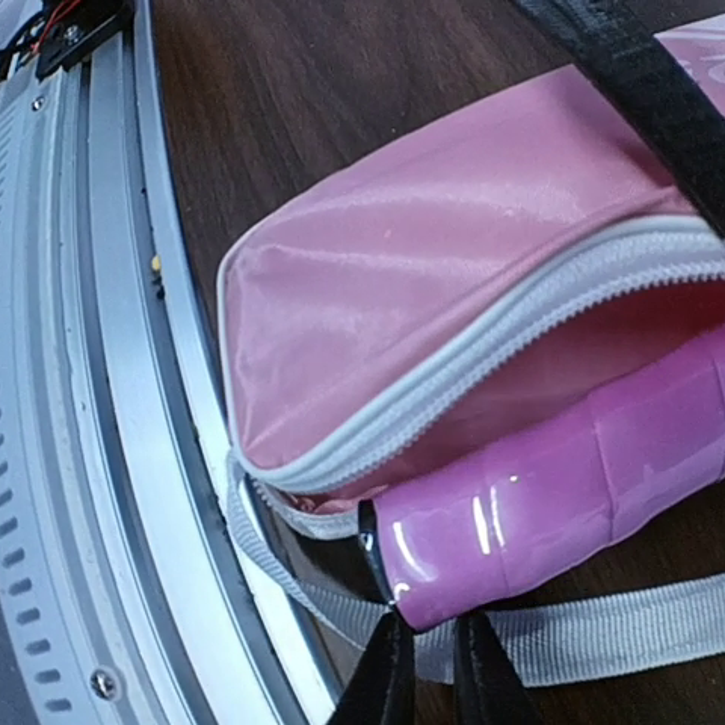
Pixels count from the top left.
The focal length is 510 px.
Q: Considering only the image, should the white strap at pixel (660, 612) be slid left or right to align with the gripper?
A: left
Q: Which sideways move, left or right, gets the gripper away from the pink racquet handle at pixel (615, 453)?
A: left
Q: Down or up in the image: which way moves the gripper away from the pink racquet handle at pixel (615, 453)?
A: down
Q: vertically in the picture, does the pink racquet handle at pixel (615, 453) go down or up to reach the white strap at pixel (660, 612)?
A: down
